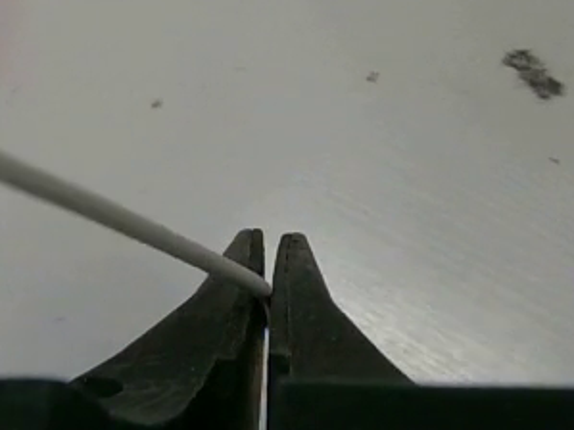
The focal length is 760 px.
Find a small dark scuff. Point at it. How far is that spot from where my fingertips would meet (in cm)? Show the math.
Where the fingertips would meet: pixel (271, 250), depth ≈ 14.9 cm
Small dark scuff: pixel (528, 68), depth ≈ 30.2 cm
Ahead = object depth - fingertip depth = 30.2 - 14.9 = 15.3 cm
Right of the fingertips ≈ 9.7 cm
Down from the fingertips ≈ -5.4 cm
Distance = sqrt(ahead^2 + right^2 + down^2) = sqrt(15.3^2 + 9.7^2 + (-5.4)^2) = 18.9 cm
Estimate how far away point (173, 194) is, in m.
0.343
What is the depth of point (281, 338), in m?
0.091
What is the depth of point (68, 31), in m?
0.422
